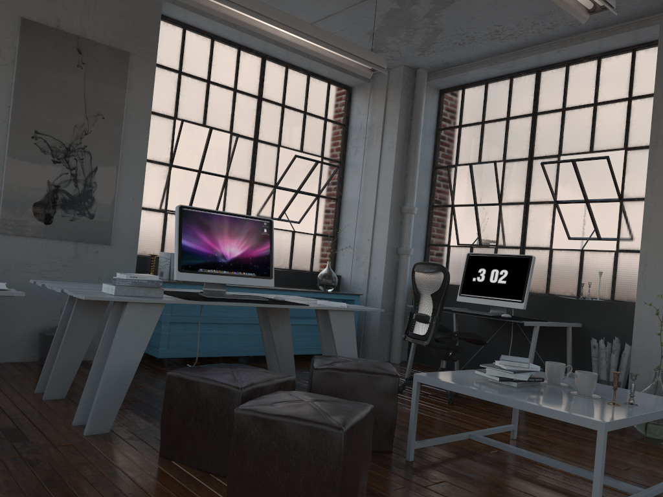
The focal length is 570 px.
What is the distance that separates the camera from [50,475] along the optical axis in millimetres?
2307

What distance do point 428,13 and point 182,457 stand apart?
4207 mm

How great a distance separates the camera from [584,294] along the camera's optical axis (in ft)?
17.2

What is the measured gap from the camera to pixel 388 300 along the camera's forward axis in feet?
20.8

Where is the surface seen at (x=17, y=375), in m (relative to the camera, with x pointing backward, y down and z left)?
(-4.00, 0.77, 2.19)

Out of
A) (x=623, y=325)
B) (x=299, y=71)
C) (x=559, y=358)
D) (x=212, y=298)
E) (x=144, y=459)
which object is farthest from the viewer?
(x=299, y=71)

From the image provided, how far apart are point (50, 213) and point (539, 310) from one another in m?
4.34

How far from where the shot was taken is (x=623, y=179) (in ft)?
16.6

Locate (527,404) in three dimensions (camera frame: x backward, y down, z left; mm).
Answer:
(-2455, 598, -838)

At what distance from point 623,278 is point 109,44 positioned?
15.8 ft

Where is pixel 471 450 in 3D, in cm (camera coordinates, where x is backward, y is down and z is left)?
(-323, 105, -79)

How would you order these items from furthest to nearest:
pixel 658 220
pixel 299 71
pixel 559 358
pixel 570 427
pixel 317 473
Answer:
pixel 299 71 > pixel 559 358 > pixel 658 220 > pixel 570 427 > pixel 317 473

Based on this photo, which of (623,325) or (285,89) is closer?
(623,325)

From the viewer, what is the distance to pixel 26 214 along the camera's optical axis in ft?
14.5

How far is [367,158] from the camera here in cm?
661

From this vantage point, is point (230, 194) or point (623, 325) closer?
point (623, 325)

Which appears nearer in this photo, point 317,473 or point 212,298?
point 317,473

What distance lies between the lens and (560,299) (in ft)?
17.2

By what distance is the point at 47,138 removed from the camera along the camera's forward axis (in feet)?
14.7

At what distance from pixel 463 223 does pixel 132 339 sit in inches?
171

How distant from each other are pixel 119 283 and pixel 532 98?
4562mm

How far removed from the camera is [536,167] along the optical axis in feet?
18.7

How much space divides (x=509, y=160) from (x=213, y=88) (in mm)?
3108
